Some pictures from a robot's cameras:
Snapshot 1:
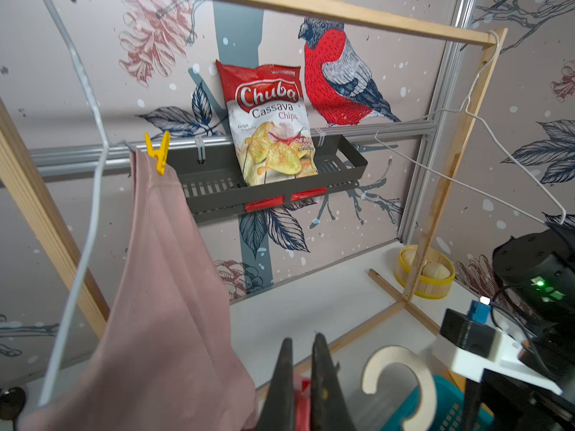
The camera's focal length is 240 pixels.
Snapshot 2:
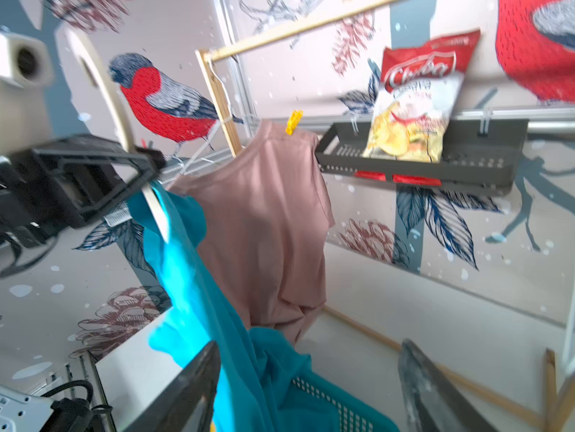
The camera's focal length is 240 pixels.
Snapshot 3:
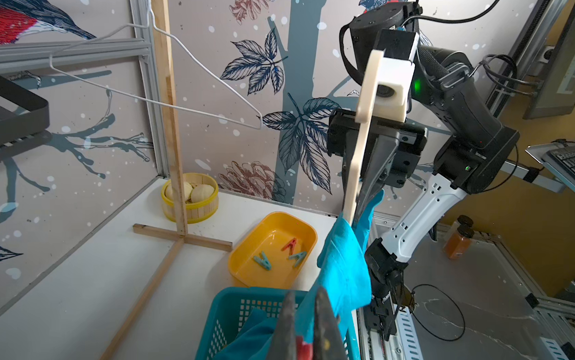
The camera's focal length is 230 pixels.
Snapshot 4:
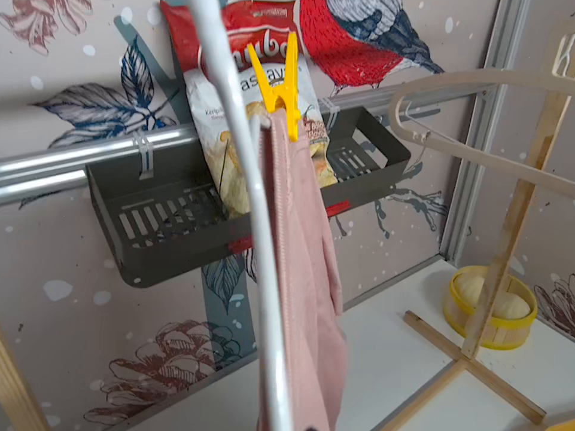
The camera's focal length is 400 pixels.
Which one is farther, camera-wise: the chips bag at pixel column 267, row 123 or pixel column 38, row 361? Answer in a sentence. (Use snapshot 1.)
For the chips bag at pixel column 267, row 123 versus pixel column 38, row 361, the deeper object is pixel column 38, row 361.
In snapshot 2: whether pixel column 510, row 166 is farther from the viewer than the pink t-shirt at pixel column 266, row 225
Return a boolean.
False
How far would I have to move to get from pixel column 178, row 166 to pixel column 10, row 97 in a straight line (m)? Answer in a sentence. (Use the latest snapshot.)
Between pixel column 178, row 166 and pixel column 10, row 97, the distance is 0.180 m.
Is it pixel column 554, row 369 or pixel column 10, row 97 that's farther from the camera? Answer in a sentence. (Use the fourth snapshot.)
As for pixel column 554, row 369 and pixel column 10, row 97, the farther away is pixel column 554, row 369.
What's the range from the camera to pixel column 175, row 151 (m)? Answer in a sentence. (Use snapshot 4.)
Measured from the camera, pixel column 175, row 151 is 0.474 m away.
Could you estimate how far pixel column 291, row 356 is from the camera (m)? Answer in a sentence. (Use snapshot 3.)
Along the camera's viewing axis, pixel column 291, row 356 is 0.067 m out.
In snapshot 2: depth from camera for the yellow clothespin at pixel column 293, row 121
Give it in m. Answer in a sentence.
The camera is separated from the yellow clothespin at pixel column 293, row 121 by 0.541 m.
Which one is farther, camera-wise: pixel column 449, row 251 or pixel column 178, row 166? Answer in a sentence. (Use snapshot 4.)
Of pixel column 449, row 251 and pixel column 178, row 166, the more remote from the camera is pixel column 449, row 251.
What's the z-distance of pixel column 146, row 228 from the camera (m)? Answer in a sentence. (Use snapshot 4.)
The z-distance from the camera to pixel column 146, row 228 is 0.450 m.
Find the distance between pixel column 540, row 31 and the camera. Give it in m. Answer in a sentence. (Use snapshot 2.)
The distance from the camera to pixel column 540, row 31 is 0.361 m.
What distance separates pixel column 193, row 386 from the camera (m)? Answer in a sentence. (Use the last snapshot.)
The camera sees pixel column 193, row 386 at a depth of 0.712 m.
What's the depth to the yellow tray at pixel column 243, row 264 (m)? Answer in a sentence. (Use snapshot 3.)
Relative to the camera, the yellow tray at pixel column 243, row 264 sits at a depth of 0.621 m.
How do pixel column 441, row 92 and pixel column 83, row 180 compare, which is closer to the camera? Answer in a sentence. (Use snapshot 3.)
Looking at pixel column 441, row 92 and pixel column 83, row 180, what sits nearer the lens is pixel column 441, row 92.
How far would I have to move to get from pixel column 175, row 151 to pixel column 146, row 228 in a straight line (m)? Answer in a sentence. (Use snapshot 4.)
Going straight from pixel column 175, row 151 to pixel column 146, row 228 covers 0.092 m.
